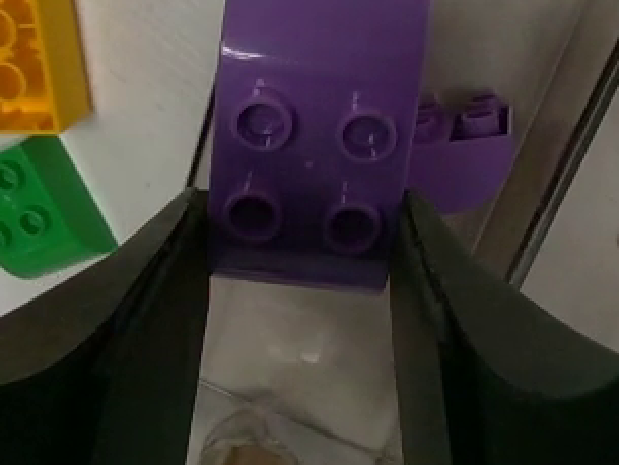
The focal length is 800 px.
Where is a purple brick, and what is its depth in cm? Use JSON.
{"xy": [319, 108], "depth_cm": 13.6}
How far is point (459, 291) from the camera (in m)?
0.095
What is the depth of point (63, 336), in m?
0.079
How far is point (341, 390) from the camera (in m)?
0.271
